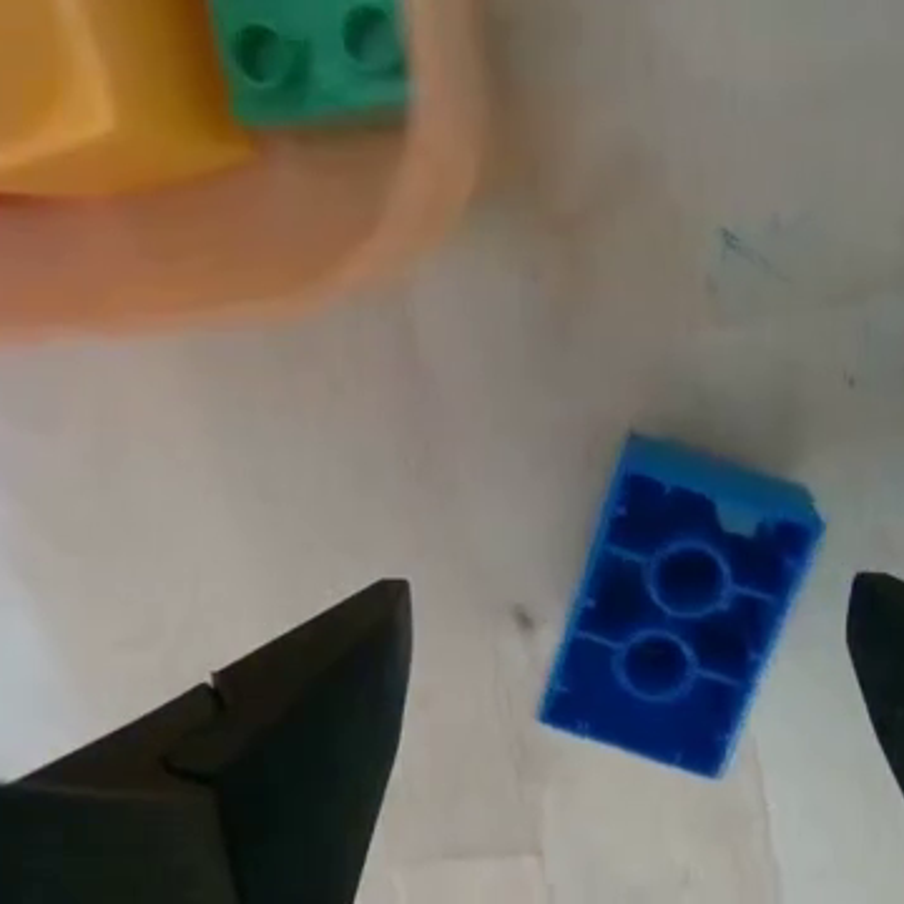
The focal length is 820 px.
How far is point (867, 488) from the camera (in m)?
0.140
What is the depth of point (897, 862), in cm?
16.0
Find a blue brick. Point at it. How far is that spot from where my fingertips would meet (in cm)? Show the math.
Where the fingertips would meet: pixel (626, 602), depth ~ 11.0 cm
Blue brick: pixel (679, 601), depth ~ 12.9 cm
Forward = object depth - fingertip depth = 12.9 - 11.0 = 1.9 cm
Right of the fingertips ~ 1.0 cm
Down from the fingertips ~ 0.3 cm
Distance = sqrt(forward**2 + right**2 + down**2) = sqrt(1.9**2 + 1.0**2 + 0.3**2) = 2.2 cm
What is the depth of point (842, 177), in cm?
12.6
